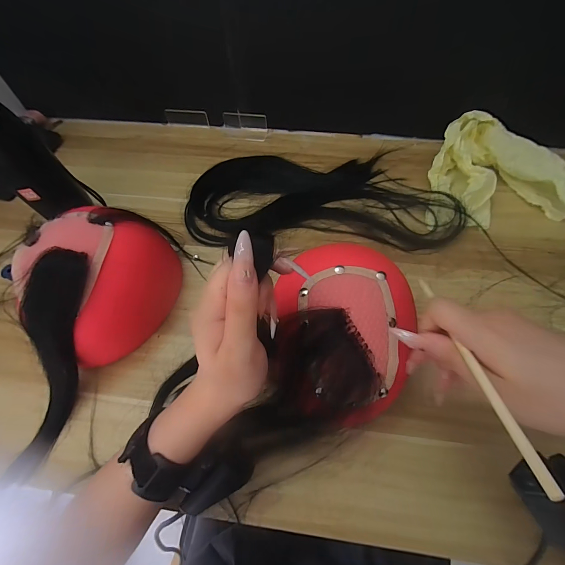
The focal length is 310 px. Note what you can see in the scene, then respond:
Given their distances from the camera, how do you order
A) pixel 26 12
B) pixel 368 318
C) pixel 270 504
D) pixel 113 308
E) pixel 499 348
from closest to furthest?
pixel 499 348 < pixel 368 318 < pixel 270 504 < pixel 113 308 < pixel 26 12

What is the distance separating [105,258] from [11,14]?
66.7 cm

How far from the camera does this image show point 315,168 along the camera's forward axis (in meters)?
0.531

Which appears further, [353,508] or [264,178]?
[264,178]

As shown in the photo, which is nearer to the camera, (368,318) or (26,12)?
(368,318)

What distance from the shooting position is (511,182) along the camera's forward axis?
0.494 metres

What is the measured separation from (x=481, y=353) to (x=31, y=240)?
42.3 cm

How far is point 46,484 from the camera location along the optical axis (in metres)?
0.323

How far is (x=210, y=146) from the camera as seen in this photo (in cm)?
58.0

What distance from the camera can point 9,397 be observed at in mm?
656

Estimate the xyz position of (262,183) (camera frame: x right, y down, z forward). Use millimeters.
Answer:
(-34, -165, 518)

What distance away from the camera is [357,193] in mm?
507

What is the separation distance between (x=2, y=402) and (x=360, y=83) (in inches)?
40.13

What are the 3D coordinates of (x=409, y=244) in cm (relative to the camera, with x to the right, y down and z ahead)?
(18.3, -5.5, 45.0)

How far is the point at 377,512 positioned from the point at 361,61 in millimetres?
750

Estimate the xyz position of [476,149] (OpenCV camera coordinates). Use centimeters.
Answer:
(31.6, -21.8, 51.1)

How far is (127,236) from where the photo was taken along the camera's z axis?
0.352 metres

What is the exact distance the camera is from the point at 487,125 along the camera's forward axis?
0.495m

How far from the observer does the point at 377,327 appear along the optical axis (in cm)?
27.6

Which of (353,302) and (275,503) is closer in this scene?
(353,302)

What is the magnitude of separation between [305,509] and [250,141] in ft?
1.842

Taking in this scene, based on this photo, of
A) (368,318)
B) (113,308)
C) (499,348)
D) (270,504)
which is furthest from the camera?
(113,308)

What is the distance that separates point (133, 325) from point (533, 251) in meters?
0.550
